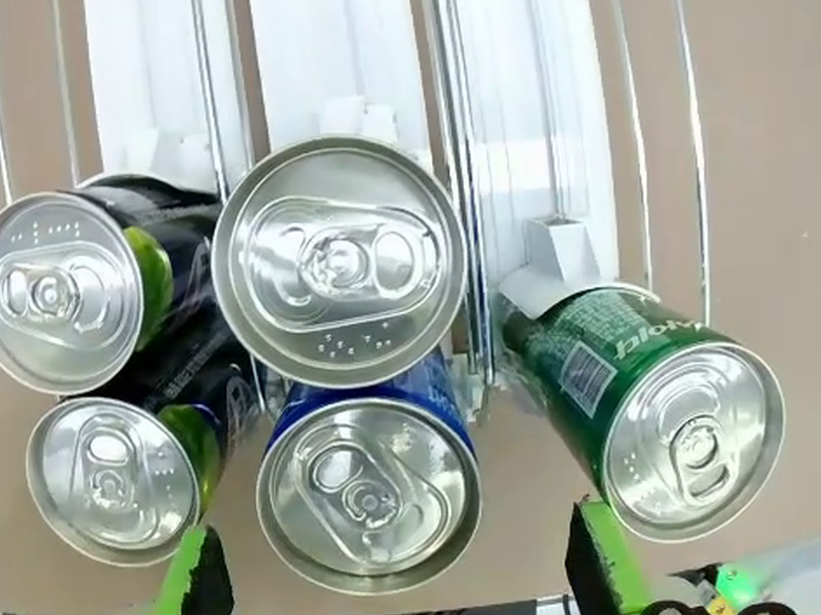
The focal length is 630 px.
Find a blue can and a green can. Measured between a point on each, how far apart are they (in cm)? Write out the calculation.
Blue can: at (370, 478), depth ≈ 13.7 cm
Green can: at (664, 408), depth ≈ 12.7 cm
Gap across the image ≈ 6.7 cm
Depth gap = 13.7 - 12.7 = 1.0 cm
Distance = √(gap across the image² + depth gap²) = √(6.7² + 1.0²) = 6.8 cm
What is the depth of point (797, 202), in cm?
24.7
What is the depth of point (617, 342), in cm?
14.9
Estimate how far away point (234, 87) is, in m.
0.240
